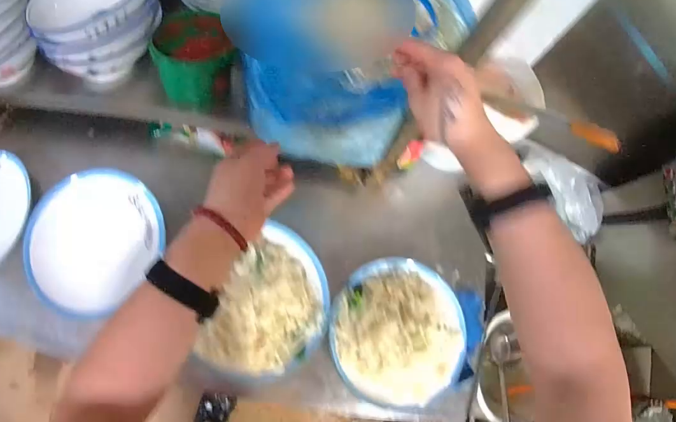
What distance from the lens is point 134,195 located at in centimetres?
57.7

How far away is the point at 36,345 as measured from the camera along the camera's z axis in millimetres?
445

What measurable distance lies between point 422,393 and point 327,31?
1.831ft

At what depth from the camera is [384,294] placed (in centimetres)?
60.8

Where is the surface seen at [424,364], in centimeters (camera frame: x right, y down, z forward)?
(14.1, 23.9, 57.6)

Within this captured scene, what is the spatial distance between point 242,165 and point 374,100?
0.20 meters

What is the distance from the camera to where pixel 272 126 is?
52.2 centimetres

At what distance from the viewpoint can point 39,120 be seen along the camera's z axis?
605 mm

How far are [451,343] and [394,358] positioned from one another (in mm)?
105

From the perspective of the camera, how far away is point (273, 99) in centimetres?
49.8

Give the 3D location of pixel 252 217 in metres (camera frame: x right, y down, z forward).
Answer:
(-0.083, 0.005, 0.375)

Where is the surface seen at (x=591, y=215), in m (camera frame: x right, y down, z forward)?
(0.727, -0.018, 0.952)

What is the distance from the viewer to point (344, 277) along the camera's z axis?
0.66 m

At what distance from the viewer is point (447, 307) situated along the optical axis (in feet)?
2.07

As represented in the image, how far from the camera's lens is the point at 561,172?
3.333 feet
